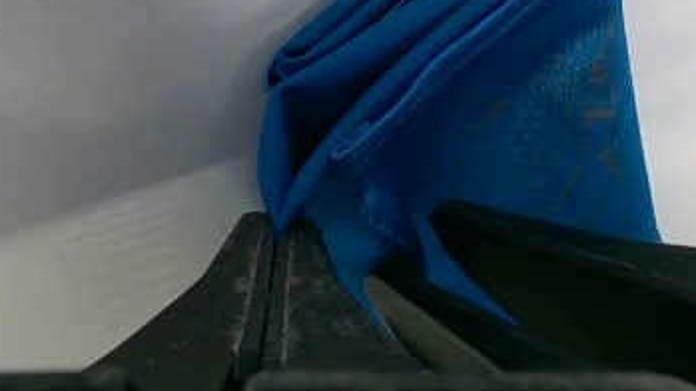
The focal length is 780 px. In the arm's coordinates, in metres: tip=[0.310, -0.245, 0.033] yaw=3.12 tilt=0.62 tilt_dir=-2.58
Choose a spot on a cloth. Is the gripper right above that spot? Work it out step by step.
Cloth: at (461, 74)
Spot straight below the gripper: (225, 170)
Error right in the picture ≈ 0.041 m
Error up in the picture ≈ 0.022 m
Picture right, in the arm's axes = (cos(yaw), sin(yaw)) = (cos(3.12), sin(3.12)) = (-1.000, 0.022)
Picture up, in the arm's axes = (-sin(yaw), cos(yaw)) = (-0.022, -1.000)
Move = error right × picture right + error up × picture up = 0.041 × (-1.000, 0.022) + 0.022 × (-0.022, -1.000) = (-0.041, -0.021) m
New position = tip + move = (0.310, -0.245) + (-0.041, -0.021) = (0.269, -0.266) m
Distance to move = √((-0.041)² + (-0.021)²) = 0.046 m
Lined up (within 0.02 m)? 0.046 ≥ 0.02, so no
